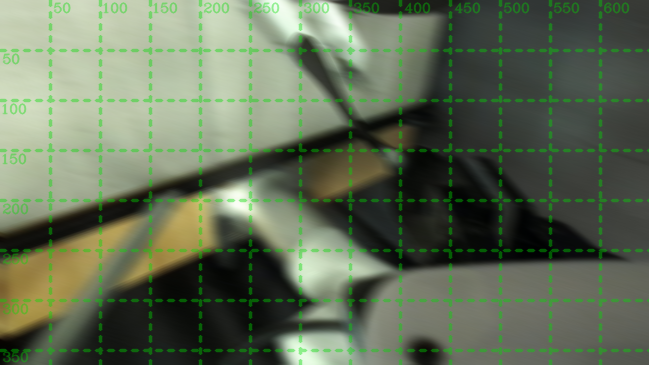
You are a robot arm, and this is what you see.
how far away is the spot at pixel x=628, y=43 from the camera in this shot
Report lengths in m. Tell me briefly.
It's roughly 0.497m from the lens.
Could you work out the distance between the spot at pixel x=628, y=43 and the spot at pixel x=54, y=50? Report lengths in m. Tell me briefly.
Around 0.691m.
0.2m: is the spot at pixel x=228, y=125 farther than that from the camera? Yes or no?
yes
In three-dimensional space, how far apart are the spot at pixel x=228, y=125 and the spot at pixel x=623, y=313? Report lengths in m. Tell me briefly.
They're about 0.486m apart.
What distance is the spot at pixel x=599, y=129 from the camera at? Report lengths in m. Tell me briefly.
It's about 0.550m away.
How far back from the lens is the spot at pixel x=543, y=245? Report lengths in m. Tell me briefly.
Estimated at 0.112m.
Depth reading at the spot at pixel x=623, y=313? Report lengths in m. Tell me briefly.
Estimated at 0.073m.
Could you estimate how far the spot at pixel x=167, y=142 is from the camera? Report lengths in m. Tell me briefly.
It's about 0.466m away.
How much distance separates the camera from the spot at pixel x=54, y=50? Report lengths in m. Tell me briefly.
About 0.349m.
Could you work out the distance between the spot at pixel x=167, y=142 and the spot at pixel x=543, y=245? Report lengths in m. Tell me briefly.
0.446m or so.
